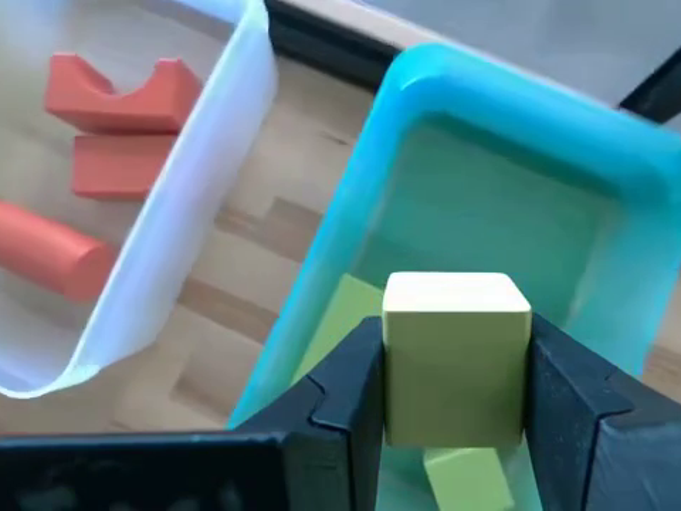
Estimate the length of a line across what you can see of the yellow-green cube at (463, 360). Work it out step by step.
Physical span ≈ 2.7 cm
Edges: (386, 360), (525, 360)
Span in the image = 525 − 386 = 139 px
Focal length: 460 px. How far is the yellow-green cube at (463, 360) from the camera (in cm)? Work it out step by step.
Distance from the camera = focal length × physical span / span in the image = 460 × 2.7 / 139 = 8.9 cm
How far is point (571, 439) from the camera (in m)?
0.07
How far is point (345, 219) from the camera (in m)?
0.19
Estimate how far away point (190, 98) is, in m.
0.23
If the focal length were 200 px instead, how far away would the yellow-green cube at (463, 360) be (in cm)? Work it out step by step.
Distance from the camera = focal length × physical span / span in the image = 200 × 2.7 / 139 = 3.9 cm
